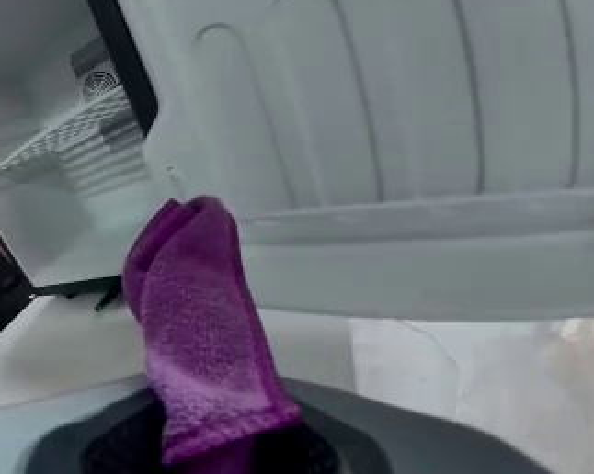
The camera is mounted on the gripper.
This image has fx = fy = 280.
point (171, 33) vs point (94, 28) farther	point (94, 28)
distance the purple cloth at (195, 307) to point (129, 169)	49.5 centimeters
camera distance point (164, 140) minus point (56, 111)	-21.3 centimeters
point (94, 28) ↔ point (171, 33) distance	33.7 centimeters
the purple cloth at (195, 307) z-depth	8.0 centimeters
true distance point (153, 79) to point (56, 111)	43.2 centimeters
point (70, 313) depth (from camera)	32.8 centimeters
